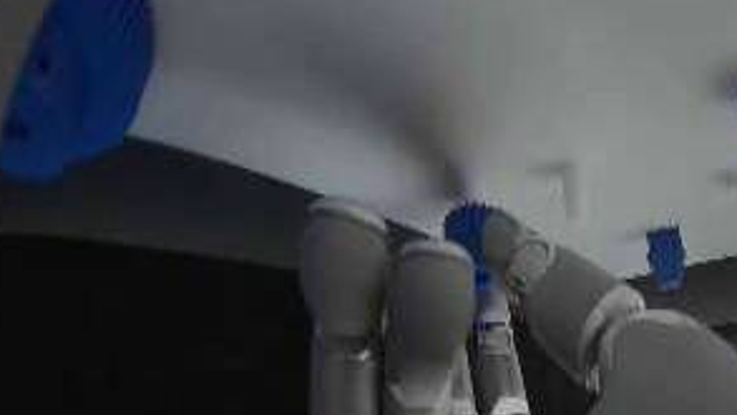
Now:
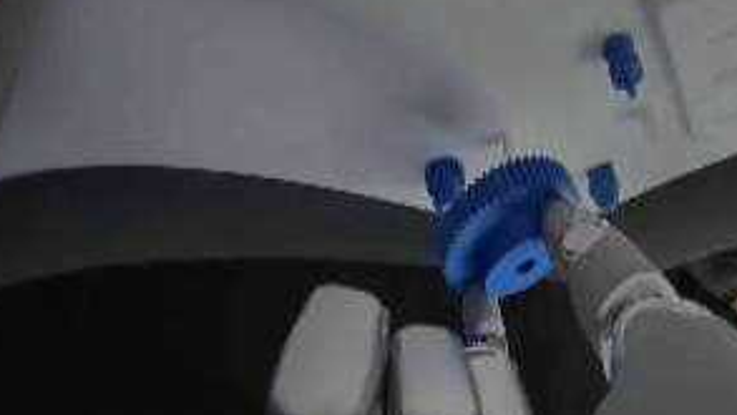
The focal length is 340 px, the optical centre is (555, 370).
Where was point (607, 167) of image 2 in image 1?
[673, 232]
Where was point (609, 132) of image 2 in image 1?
[700, 195]
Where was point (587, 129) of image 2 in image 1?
[672, 186]
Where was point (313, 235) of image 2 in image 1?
[289, 242]
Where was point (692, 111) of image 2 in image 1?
out of view
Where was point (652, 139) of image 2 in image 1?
out of view
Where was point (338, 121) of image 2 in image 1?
[327, 90]
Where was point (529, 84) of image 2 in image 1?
[630, 106]
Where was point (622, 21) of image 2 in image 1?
out of view
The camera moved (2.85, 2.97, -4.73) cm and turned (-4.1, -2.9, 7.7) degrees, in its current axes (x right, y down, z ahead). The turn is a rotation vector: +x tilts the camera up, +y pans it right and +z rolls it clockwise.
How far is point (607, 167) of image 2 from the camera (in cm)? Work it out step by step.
Match in image 1: (673, 232)
Lens distortion: too large to triangulate
Depth ≈ 20.7 cm
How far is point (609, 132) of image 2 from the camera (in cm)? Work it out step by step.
Match in image 1: (700, 195)
Lens distortion: too large to triangulate
Depth ≈ 17.6 cm
